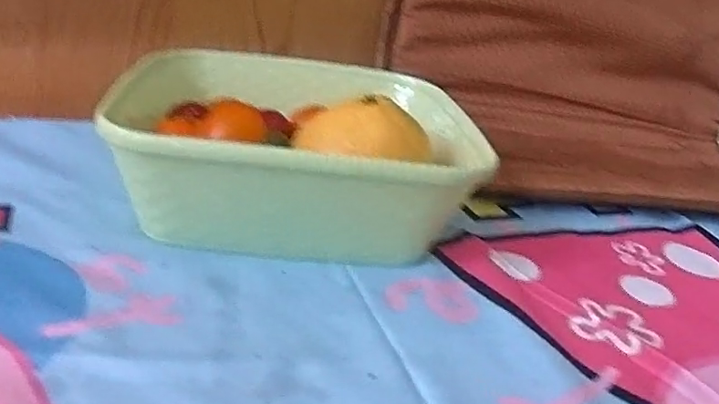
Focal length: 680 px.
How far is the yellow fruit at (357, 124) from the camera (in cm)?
31.4
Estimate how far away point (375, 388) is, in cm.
23.4
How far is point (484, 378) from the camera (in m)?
0.251
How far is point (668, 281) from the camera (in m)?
0.357
